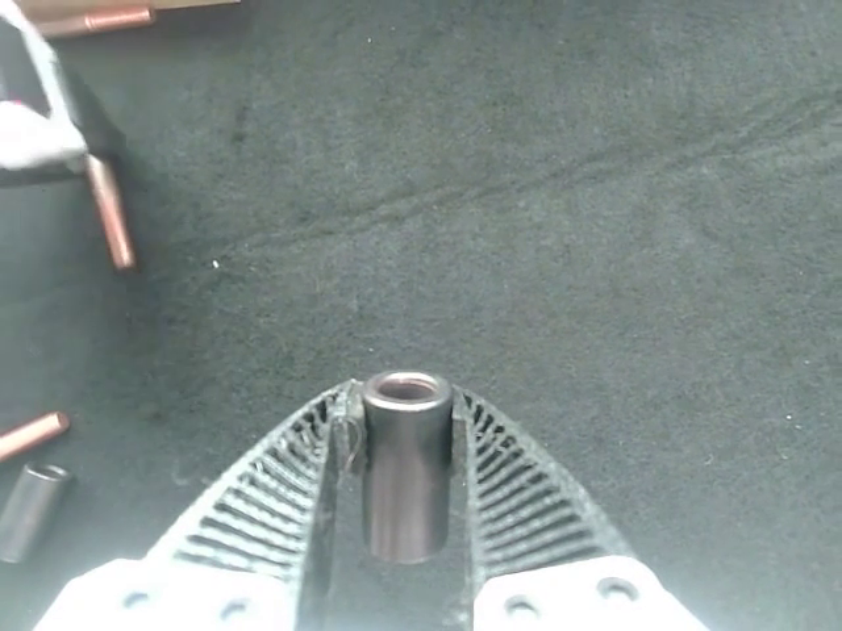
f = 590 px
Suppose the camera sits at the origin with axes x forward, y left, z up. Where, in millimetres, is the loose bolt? (233, 159, -47)
